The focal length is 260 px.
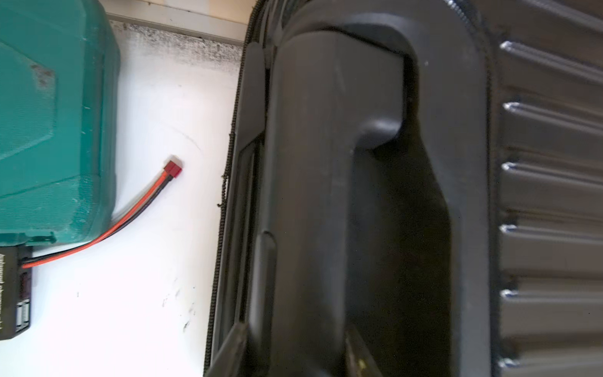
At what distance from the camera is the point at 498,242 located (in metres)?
0.095

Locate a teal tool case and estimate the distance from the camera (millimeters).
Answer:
(7, 101), 174 millimeters

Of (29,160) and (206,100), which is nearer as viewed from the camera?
(29,160)

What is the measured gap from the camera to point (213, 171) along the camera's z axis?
264 millimetres

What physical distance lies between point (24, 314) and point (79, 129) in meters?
0.154

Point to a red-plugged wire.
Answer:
(171, 168)

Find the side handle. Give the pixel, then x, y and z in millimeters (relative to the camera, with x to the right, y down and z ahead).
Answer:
(329,160), at (9, -8, 80)

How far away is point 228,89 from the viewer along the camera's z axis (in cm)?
27.6

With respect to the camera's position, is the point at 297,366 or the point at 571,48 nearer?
the point at 297,366

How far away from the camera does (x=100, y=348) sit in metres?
0.223

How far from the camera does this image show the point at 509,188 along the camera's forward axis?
3.89 inches

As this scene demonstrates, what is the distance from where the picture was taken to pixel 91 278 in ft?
0.738

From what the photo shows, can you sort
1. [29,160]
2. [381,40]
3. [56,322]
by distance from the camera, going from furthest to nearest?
[56,322], [29,160], [381,40]

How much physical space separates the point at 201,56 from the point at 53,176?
17.0cm

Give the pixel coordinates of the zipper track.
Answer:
[229,152]

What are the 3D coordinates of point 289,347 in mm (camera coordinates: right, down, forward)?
(-4, 41, 71)

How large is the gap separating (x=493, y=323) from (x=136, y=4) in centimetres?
37.1

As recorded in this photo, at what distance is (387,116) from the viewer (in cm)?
9.0

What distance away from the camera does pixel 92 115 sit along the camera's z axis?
0.195 m

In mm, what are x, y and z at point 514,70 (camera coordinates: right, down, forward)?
(83, -43, 103)

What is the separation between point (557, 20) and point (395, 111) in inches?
3.33
